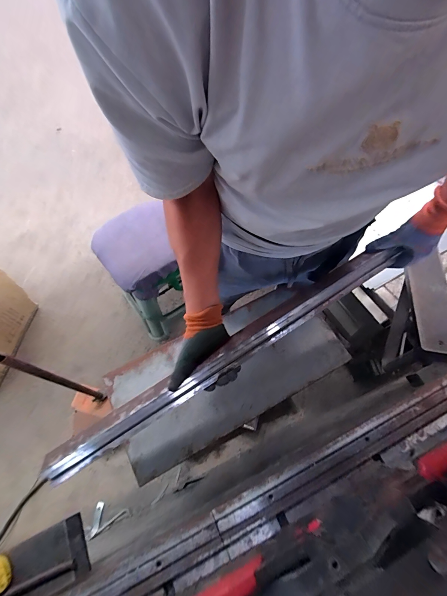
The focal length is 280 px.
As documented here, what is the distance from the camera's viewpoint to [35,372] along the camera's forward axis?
31.42 inches

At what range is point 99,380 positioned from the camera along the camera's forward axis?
4.356ft

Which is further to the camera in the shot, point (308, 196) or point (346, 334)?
point (346, 334)

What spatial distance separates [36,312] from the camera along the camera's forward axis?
4.936ft

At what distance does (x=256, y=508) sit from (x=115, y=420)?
28.3 centimetres

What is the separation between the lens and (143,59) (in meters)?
0.168

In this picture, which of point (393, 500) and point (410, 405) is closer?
point (393, 500)

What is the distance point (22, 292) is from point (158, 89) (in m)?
1.584

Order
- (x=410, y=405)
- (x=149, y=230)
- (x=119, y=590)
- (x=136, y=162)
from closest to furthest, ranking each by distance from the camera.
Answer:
(x=136, y=162) → (x=119, y=590) → (x=410, y=405) → (x=149, y=230)

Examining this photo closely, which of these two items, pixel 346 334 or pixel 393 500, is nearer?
pixel 393 500

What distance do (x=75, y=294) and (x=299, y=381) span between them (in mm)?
1389

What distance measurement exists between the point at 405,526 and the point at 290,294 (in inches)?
22.08

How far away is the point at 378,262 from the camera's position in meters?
0.583

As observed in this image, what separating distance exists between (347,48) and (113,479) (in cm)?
147.6

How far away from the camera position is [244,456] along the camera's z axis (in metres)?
1.181

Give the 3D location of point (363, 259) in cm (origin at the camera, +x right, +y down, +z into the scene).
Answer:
(29.0, -7.9, 58.0)

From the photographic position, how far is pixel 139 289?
3.488ft

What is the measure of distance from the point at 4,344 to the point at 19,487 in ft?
2.066

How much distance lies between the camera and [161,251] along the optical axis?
1.052 meters

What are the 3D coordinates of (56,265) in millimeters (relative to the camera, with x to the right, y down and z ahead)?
(-1011, -196, 1687)

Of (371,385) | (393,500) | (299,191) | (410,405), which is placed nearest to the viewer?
(393,500)

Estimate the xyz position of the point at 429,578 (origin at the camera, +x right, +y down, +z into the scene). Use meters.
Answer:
(0.096, 0.131, 0.130)

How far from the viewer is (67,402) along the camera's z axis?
129.5 cm
